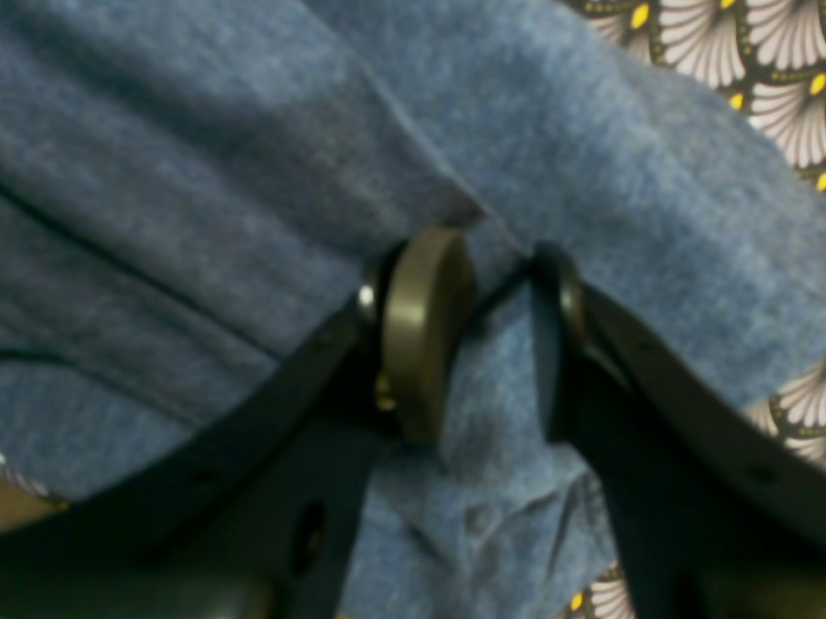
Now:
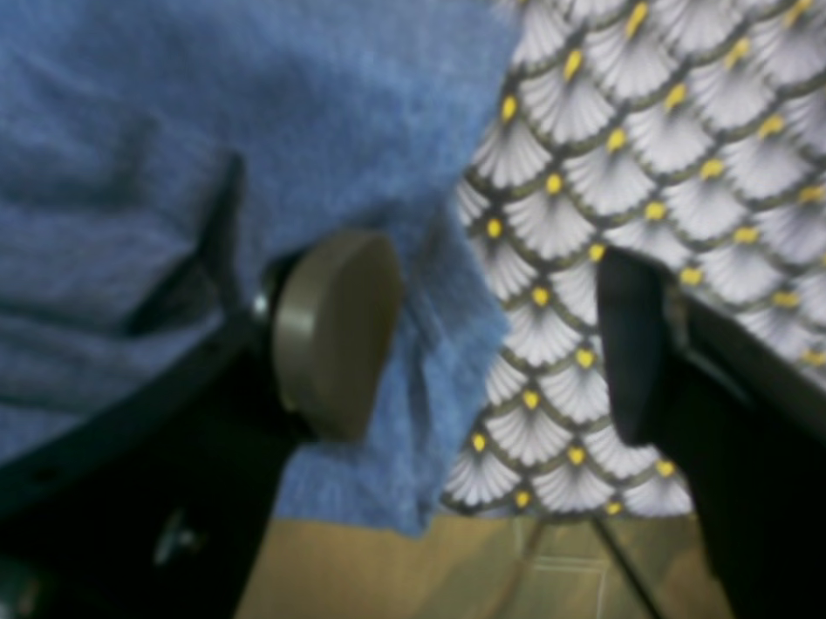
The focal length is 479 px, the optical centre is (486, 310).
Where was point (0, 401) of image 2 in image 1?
[137, 399]
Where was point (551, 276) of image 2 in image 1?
hidden
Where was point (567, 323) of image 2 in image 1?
hidden
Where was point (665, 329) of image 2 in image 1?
on the gripper
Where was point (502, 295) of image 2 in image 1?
hidden
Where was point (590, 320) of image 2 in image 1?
hidden
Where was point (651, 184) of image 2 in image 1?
out of view
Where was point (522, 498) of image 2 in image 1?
out of view
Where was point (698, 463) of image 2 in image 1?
on the gripper
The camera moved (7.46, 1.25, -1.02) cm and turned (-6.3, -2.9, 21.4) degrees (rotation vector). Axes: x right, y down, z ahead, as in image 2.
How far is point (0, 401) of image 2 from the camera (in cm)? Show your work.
Same point in image 1: (137, 399)
Lens distortion: too large to triangulate
Estimated depth ~ 14.3 cm
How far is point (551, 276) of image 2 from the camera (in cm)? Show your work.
Same point in image 1: hidden, so can't triangulate
Estimated depth ~ 17.1 cm
